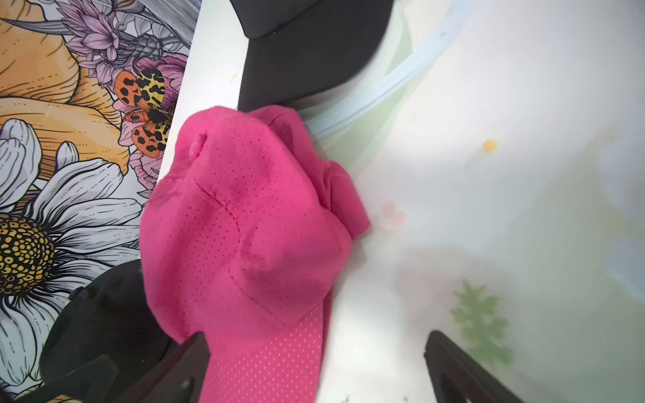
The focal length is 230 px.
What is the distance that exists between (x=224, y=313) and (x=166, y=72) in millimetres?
473

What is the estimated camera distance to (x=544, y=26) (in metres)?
0.11

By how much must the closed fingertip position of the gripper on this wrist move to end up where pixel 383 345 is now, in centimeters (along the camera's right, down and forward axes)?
(3.7, 2.0, 3.2)

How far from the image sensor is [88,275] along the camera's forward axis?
35.7cm

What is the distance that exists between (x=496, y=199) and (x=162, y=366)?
15.0cm

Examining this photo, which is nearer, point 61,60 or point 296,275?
point 296,275

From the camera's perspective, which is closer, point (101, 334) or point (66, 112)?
point (101, 334)

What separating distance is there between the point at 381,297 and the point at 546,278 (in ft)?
0.24

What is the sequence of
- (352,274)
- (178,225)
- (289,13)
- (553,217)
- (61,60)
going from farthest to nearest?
(61,60)
(289,13)
(352,274)
(178,225)
(553,217)

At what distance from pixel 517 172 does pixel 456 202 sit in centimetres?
2.8

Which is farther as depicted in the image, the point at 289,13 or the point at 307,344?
the point at 289,13

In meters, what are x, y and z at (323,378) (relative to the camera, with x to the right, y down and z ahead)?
(0.005, 0.100, 0.144)

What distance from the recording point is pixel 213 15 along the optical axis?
354mm

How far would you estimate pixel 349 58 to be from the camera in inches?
6.62

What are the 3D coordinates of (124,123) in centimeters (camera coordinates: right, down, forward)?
(-32.4, -13.8, 38.0)

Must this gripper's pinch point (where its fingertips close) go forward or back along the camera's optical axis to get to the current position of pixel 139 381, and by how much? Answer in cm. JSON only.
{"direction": "back", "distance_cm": 2.9}

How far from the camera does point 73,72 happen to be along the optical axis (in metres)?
0.33

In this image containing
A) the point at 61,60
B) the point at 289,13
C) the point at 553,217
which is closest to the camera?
the point at 553,217

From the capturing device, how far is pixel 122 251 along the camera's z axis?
0.39 meters

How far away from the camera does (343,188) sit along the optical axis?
14.0 centimetres

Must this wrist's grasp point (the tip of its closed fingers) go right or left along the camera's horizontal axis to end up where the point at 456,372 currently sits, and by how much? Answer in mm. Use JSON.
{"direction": "right", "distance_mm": 45}

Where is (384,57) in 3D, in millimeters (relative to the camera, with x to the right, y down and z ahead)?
(48, -101, 160)

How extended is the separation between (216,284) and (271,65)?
7.27 inches

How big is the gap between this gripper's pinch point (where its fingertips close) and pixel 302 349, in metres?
0.06

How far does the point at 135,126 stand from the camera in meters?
0.39

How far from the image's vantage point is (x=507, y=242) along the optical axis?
104mm

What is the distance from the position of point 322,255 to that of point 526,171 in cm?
10.4
